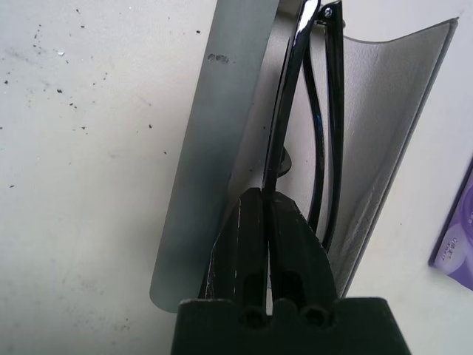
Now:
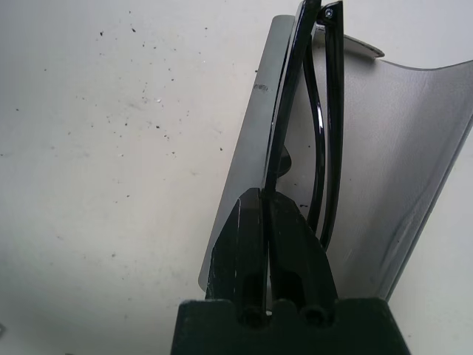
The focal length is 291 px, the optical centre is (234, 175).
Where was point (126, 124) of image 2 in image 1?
[6, 82]
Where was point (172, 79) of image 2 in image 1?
[82, 26]
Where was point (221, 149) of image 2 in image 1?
[150, 126]
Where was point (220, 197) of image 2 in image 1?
[148, 187]
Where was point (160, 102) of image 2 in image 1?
[62, 56]
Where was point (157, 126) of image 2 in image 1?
[59, 90]
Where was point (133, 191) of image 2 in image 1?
[21, 180]
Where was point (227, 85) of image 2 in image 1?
[160, 44]
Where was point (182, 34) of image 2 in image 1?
out of view
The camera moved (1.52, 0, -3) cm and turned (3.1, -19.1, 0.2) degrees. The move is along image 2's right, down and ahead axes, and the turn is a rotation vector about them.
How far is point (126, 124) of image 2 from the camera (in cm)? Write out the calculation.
In image 1: (6, 82)
Lens distortion: too large to triangulate
Estimated depth ≈ 17.4 cm
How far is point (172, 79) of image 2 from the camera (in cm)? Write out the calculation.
In image 1: (82, 26)
Lens distortion: small
Corrected for the turn = (82, 26) rotated by (-3.1, 19.1, -0.2) degrees = (192, 60)
Shift in x = 192 - 172 = 20 px
Pixels from centre = 192 - 234 = -42 px
Depth = (focal length · move right - pixels from centre · move ahead) / shift = (291 · 1.52 - (-42) · (-3)) / 20 = (442.32 - 126) / 20 = 316.32 / 20 = 15.8 cm
